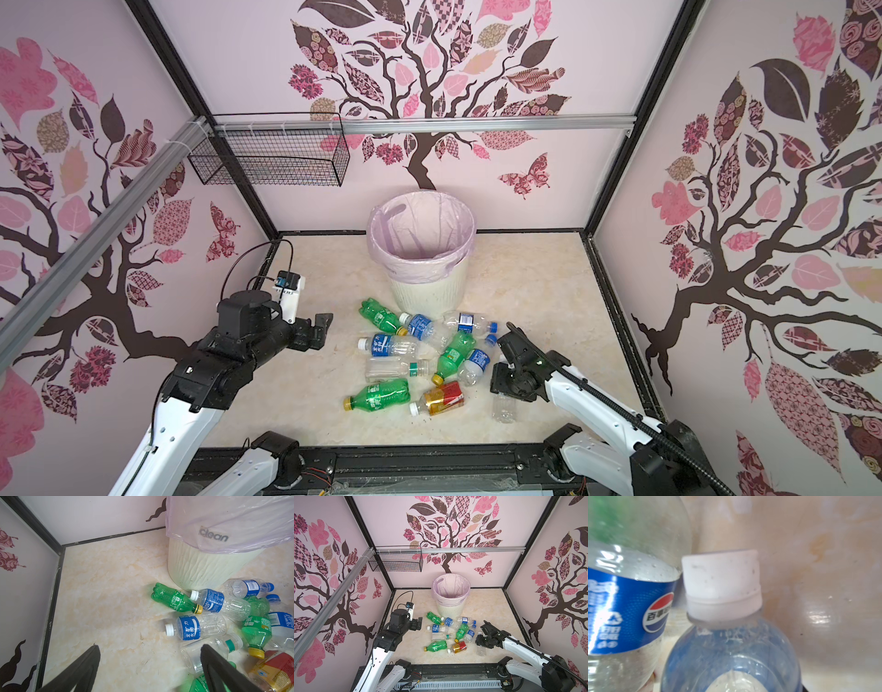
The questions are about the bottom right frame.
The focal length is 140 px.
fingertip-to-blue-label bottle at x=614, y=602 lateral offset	5.6 cm left.
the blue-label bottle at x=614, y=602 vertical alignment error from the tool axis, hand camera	5.3 cm up.
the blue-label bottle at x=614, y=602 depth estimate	6.6 cm.
